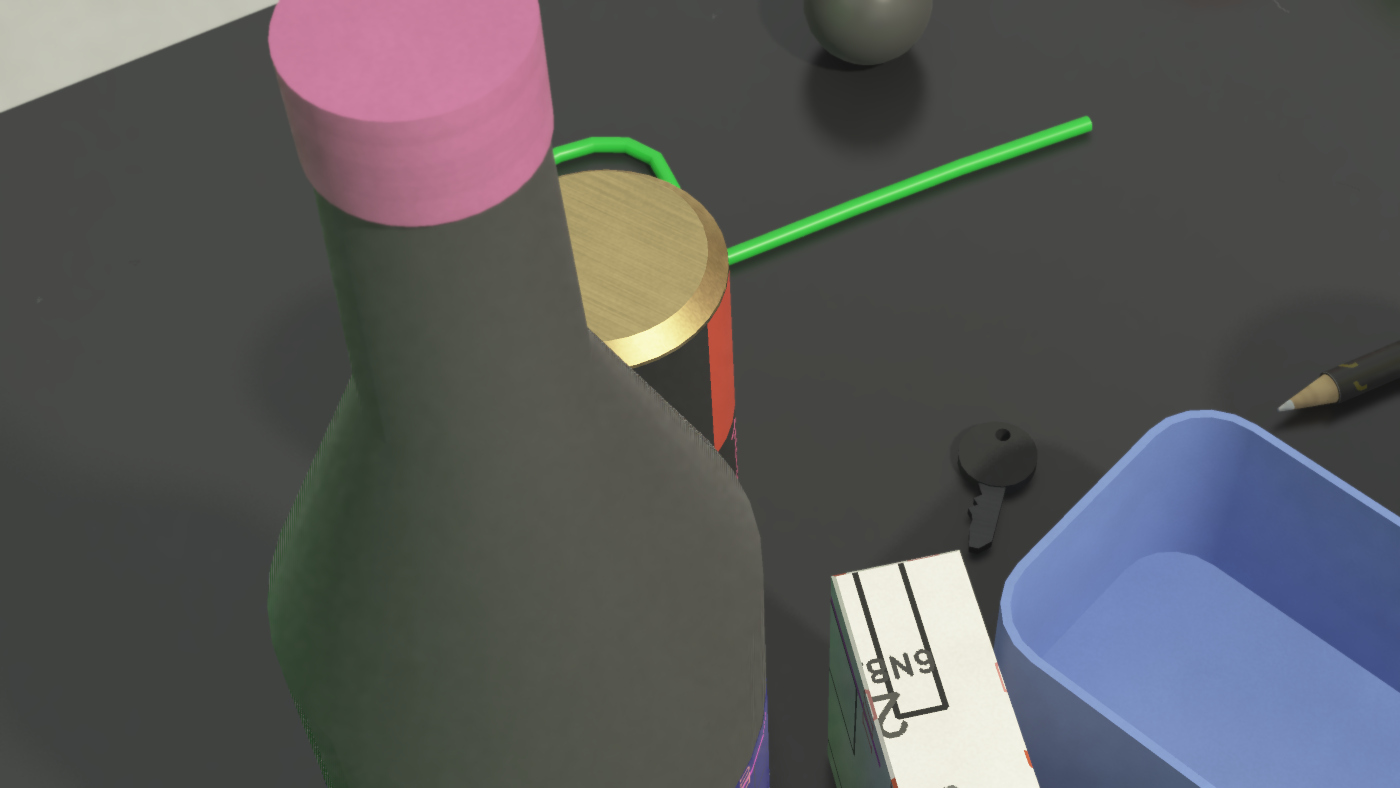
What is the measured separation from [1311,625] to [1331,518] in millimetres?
43

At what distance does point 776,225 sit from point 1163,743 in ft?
0.619

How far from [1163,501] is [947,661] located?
0.110 meters

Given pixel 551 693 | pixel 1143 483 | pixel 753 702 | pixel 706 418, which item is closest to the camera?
pixel 551 693

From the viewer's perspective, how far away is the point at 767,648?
0.535 metres

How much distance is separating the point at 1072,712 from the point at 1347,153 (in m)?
0.238

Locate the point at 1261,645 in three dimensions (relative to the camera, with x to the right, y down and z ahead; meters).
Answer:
(0.136, 0.061, 0.526)

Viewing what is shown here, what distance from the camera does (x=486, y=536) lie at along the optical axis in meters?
0.287

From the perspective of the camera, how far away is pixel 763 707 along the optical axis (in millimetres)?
355

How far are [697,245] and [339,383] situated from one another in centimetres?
18.2

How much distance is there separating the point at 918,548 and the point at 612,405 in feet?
0.880

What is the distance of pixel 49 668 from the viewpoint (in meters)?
0.539

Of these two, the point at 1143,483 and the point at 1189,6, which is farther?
the point at 1189,6

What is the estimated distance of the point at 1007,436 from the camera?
1.864ft

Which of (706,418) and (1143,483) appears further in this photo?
(1143,483)

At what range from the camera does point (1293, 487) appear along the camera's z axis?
496mm

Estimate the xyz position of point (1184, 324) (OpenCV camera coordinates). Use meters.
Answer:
(0.132, -0.019, 0.589)

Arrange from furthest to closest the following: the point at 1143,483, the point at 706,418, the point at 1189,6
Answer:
the point at 1189,6, the point at 1143,483, the point at 706,418

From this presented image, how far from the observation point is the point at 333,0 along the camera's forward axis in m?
0.242

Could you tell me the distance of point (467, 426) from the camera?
0.900 ft

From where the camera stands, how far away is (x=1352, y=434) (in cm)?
56.6

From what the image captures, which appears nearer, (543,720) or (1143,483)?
(543,720)

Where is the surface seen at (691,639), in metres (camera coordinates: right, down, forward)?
(-0.001, 0.035, 0.311)
